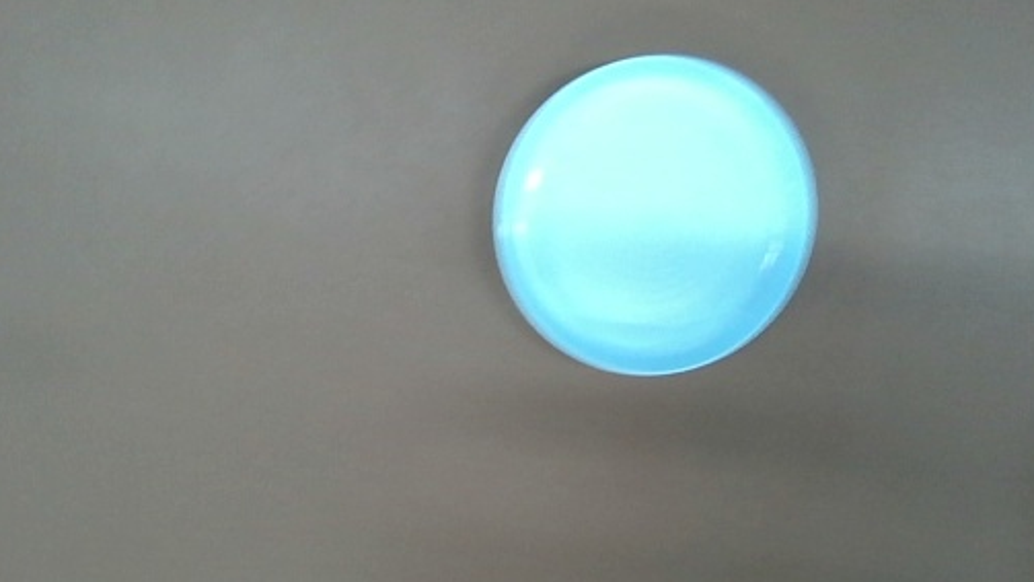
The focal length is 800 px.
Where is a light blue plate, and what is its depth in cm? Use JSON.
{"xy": [656, 206], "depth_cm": 48.0}
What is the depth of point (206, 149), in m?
0.482
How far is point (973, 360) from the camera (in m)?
0.503
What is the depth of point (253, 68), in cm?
47.2
